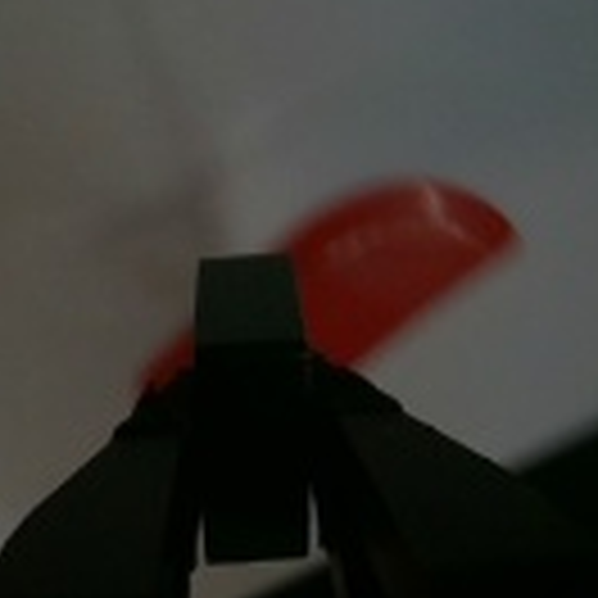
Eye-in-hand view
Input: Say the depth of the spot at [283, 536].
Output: 11.3 cm
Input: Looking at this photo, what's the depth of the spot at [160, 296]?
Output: 19.5 cm
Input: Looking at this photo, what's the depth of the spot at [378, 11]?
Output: 18.0 cm
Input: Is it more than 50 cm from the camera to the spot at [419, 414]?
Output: No
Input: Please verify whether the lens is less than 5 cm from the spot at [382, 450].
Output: No
